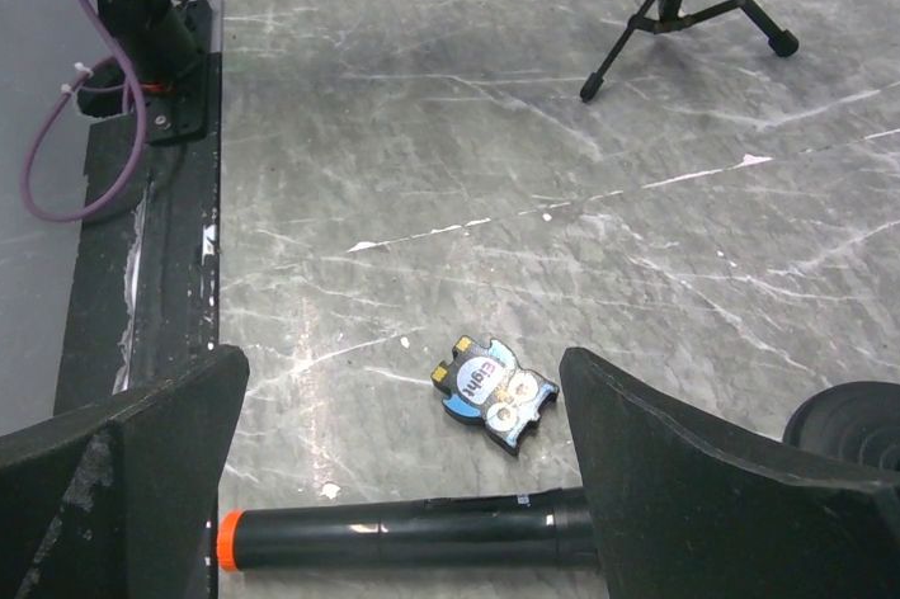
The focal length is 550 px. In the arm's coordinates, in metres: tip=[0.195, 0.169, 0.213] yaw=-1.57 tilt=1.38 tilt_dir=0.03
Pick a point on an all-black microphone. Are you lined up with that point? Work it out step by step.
All-black microphone: pixel (519, 529)
Where the gripper would land if it went straight down: (455, 490)
Error right in the picture: about 0.035 m
Error up in the picture: about -0.025 m
Picture right, in the arm's axes = (cos(yaw), sin(yaw)) = (cos(-1.57), sin(-1.57)) = (0.001, -1.000)
Picture up, in the arm's axes = (-sin(yaw), cos(yaw)) = (1.000, 0.001)
Move = error right * picture right + error up * picture up = 0.035 * (0.001, -1.000) + (-0.025) * (1.000, 0.001) = (-0.025, -0.035) m
Goal = tip + move = (0.195, 0.169) + (-0.025, -0.035) = (0.170, 0.134) m
Distance to move = sqrt((-0.025)^2 + (-0.035)^2) = 0.043 m
Lined up (within 0.02 m)? 0.043 >= 0.02, so no
